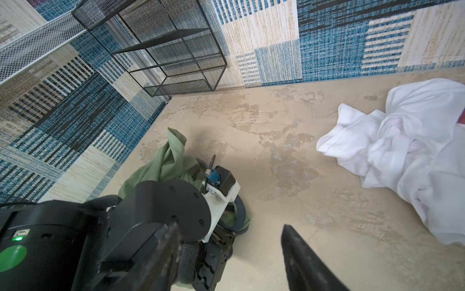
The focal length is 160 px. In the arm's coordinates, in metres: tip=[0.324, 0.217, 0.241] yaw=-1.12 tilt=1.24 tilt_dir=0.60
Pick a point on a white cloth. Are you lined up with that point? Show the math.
White cloth: pixel (402, 148)
Going straight down, the gripper lands at: (287, 278)
Offset right in the picture ≈ 0.205 m
Offset up in the picture ≈ 0.129 m
Picture right, in the arm's axes = (cos(yaw), sin(yaw)) = (cos(-1.12), sin(-1.12)) = (0.436, -0.900)
Picture up, in the arm's axes = (-sin(yaw), cos(yaw)) = (0.900, 0.436)
Move = offset right × picture right + offset up × picture up = 0.205 × (0.436, -0.900) + 0.129 × (0.900, 0.436) = (0.205, -0.128) m
New position = tip + move = (0.324, 0.217) + (0.205, -0.128) = (0.529, 0.089) m
Distance to move = √(0.205² + (-0.128)²) = 0.242 m
Lined up (within 0.02 m)? 0.242 ≥ 0.02, so no
